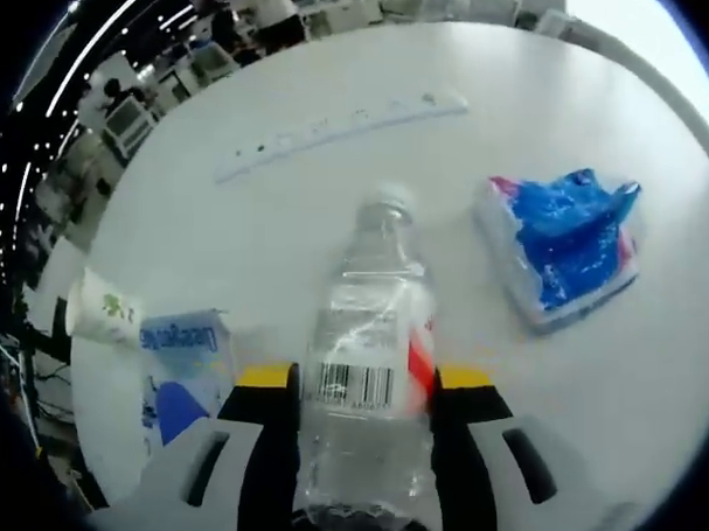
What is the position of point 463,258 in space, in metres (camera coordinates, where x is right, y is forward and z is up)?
(0.067, 0.143, 0.004)

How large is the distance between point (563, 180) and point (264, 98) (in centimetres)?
41.8

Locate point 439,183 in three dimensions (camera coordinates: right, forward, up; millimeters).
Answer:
(63, 170, 61)

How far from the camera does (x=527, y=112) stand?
193 mm

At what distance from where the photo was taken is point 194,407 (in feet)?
0.383

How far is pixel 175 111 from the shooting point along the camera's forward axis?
1.732ft

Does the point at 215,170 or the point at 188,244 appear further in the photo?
the point at 215,170

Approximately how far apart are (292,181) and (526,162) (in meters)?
0.207

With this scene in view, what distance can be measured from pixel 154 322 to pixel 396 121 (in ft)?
0.890

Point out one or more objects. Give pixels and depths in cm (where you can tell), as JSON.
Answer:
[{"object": "clear plastic bottle", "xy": [367, 356]}, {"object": "white power strip", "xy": [340, 132], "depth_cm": 22.3}, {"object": "paper cup", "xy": [104, 309]}, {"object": "blue-and-white wrapped pack", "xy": [564, 249], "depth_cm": 10.3}]

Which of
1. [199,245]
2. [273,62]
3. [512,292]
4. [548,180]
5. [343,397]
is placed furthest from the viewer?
[273,62]

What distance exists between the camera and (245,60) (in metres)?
1.392

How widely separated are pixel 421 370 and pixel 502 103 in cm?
29.7

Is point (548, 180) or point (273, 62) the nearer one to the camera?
point (548, 180)

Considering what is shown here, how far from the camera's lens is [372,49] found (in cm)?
35.0

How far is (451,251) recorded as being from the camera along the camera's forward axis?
146mm

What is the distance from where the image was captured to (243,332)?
0.152 m

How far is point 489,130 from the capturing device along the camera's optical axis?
18.7cm
